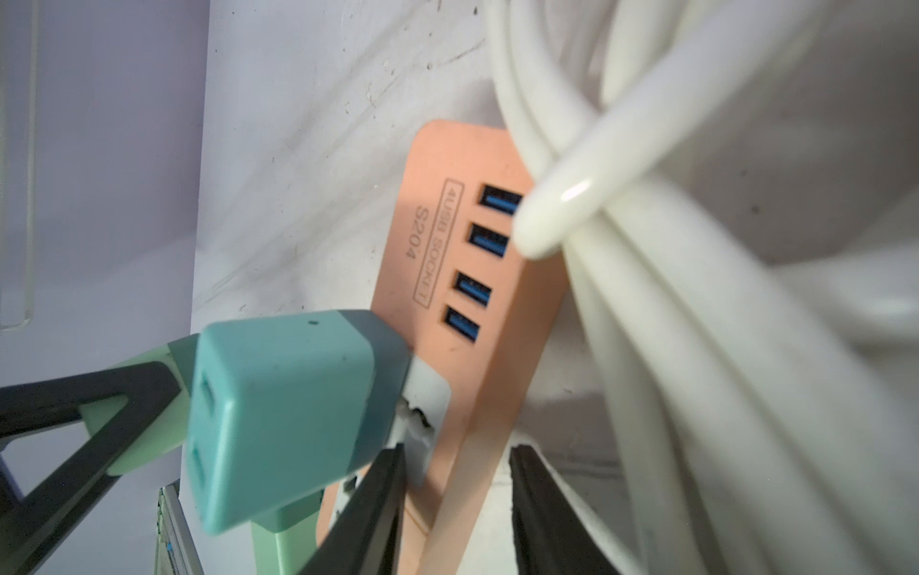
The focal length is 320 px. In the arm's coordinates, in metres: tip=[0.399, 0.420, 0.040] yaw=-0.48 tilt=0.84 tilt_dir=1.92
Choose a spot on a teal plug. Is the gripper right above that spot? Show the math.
Teal plug: at (298, 380)
Where the gripper would land: (456, 464)
Error right in the image ≈ -0.009 m
Error up in the image ≈ 0.029 m
Image right, in the arm's axes = (cos(yaw), sin(yaw)) = (cos(-0.48), sin(-0.48)) = (0.887, -0.462)
Image up, in the arm's axes = (-sin(yaw), cos(yaw)) = (0.462, 0.887)
Move = error right * image right + error up * image up = -0.009 * (0.887, -0.462) + 0.029 * (0.462, 0.887) = (0.005, 0.030) m
Goal = tip + move = (0.399, 0.420) + (0.005, 0.030) = (0.404, 0.450) m
Distance to move = sqrt(0.005^2 + 0.030^2) = 0.030 m
Lined up (within 0.02 m)? 0.030 >= 0.02, so no
